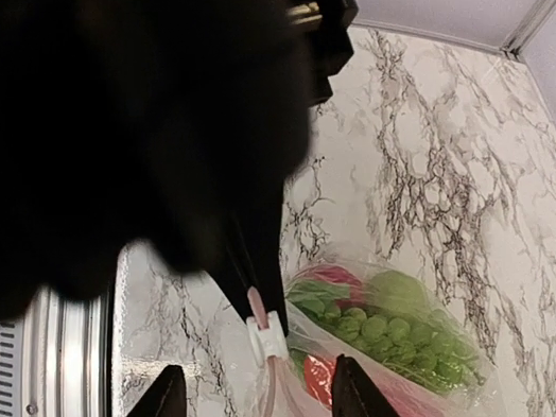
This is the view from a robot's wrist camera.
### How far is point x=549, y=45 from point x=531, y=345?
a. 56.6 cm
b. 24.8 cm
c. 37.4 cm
a

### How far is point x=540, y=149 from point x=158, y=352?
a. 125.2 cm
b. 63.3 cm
b

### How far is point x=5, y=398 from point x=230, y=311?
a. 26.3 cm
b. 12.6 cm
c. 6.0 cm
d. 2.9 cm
a

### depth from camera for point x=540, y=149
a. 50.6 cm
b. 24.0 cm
a

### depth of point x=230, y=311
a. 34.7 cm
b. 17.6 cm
a

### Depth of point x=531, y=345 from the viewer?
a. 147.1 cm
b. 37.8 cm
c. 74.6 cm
b

